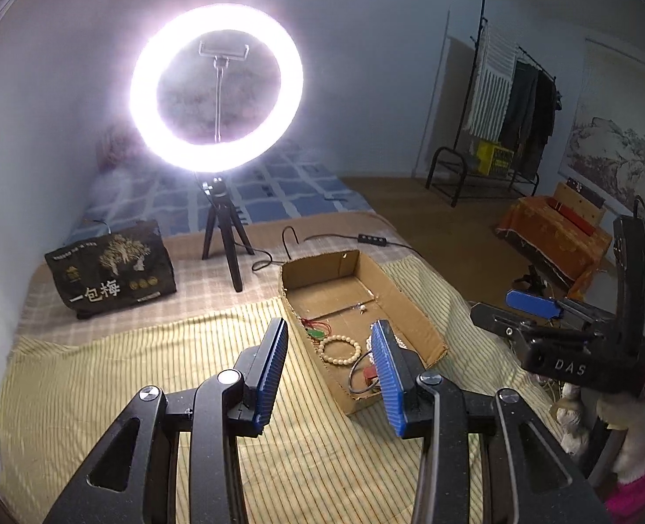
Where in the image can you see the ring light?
[216,86]

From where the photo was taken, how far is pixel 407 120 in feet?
6.01

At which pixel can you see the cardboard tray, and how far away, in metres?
[415, 319], 0.407 metres

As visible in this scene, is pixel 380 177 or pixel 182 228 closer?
pixel 182 228

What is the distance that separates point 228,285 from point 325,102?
1527mm

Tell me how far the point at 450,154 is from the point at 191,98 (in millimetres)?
2142

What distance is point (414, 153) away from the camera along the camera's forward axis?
2.06m

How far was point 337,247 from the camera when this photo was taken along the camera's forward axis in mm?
620

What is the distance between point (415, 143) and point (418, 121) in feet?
0.66

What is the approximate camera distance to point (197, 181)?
88.5cm

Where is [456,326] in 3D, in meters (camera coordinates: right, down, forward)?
(0.251, 0.122, 0.456)

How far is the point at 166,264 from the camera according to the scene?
412mm

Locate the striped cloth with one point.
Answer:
(107,398)

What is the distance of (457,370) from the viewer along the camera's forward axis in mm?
383

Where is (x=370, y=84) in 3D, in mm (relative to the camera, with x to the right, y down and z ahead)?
(323, -1220, 1555)

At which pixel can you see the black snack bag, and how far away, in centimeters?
(112, 270), 36.1 centimeters

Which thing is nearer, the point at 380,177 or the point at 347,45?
the point at 347,45

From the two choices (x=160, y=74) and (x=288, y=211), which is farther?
(x=288, y=211)

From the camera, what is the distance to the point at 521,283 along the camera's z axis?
3.650ft

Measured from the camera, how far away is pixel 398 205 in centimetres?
168.3

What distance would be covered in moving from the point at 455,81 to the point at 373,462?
98.81 inches
